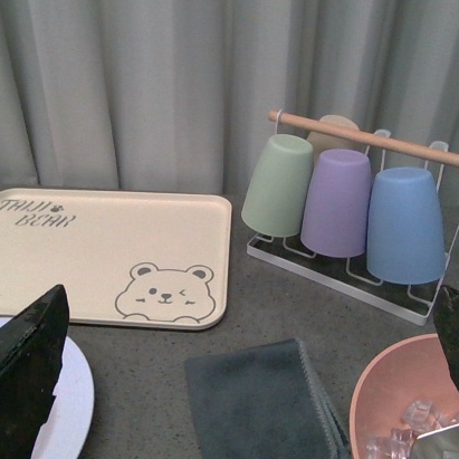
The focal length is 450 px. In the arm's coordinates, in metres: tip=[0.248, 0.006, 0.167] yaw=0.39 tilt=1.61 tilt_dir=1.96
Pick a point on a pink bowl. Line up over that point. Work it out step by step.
Pink bowl: pixel (395, 393)
Spot straight below the gripper: below the image
Error right in the image ≈ 0.136 m
Error up in the image ≈ 0.158 m
Image right, in the arm's axes = (cos(yaw), sin(yaw)) = (cos(0.39), sin(0.39)) = (0.925, 0.380)
Image up, in the arm's axes = (-sin(yaw), cos(yaw)) = (-0.380, 0.925)
Move = error right × image right + error up × image up = 0.136 × (0.925, 0.380) + 0.158 × (-0.380, 0.925) = (0.066, 0.198) m
Target = tip + move = (0.248, 0.006) + (0.066, 0.198) = (0.314, 0.204) m
Length of the move = √(0.066² + 0.198²) = 0.209 m
Lined up already (within 0.02 m)? 0.209 ≥ 0.02, so no
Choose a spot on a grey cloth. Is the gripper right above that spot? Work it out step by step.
Grey cloth: pixel (256, 398)
Spot straight below the gripper: below the image
Error right in the image ≈ 0.030 m
Error up in the image ≈ 0.191 m
Image right, in the arm's axes = (cos(yaw), sin(yaw)) = (cos(0.39), sin(0.39)) = (0.925, 0.380)
Image up, in the arm's axes = (-sin(yaw), cos(yaw)) = (-0.380, 0.925)
Move = error right × image right + error up × image up = 0.030 × (0.925, 0.380) + 0.191 × (-0.380, 0.925) = (-0.045, 0.188) m
Target = tip + move = (0.248, 0.006) + (-0.045, 0.188) = (0.203, 0.194) m
Length of the move = √((-0.045)² + 0.188²) = 0.193 m
Lined up (within 0.02 m)? 0.193 ≥ 0.02, so no
